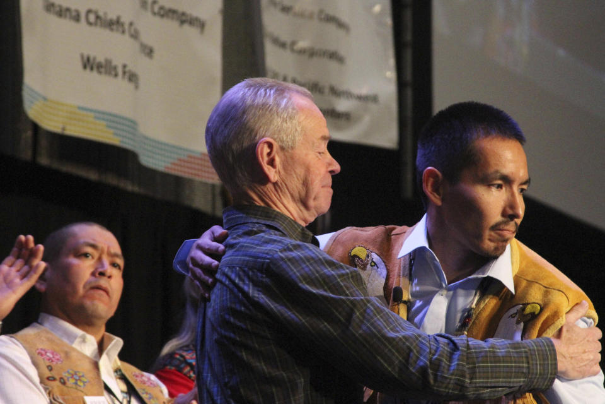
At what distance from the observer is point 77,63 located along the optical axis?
633 cm

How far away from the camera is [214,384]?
3316 mm

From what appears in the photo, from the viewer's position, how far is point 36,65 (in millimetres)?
6008

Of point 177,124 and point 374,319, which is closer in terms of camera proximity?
point 374,319

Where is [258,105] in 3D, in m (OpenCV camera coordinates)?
(-0.10, -0.22, 3.60)

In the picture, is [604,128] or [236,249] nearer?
[236,249]

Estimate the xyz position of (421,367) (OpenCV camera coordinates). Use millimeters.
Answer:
(238, 329, 3115)

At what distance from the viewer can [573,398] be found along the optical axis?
140 inches

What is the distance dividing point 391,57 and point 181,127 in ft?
7.66

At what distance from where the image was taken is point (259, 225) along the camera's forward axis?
138 inches

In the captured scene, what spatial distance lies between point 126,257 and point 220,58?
109cm

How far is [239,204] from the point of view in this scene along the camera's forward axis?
364cm

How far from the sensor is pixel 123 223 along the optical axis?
25.1 feet

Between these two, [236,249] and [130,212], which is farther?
[130,212]

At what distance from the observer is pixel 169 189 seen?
322 inches

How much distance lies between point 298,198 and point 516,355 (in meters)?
0.67

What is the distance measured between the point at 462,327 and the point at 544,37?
6277 mm

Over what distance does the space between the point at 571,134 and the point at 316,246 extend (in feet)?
21.7

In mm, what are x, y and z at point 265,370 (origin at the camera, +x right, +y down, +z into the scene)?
(-75, 344, 3191)

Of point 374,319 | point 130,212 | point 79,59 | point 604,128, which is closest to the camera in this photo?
point 374,319

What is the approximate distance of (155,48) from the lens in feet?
23.8

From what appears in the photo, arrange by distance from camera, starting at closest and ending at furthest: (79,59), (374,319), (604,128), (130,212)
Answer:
(374,319)
(79,59)
(130,212)
(604,128)

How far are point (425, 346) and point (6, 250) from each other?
378cm
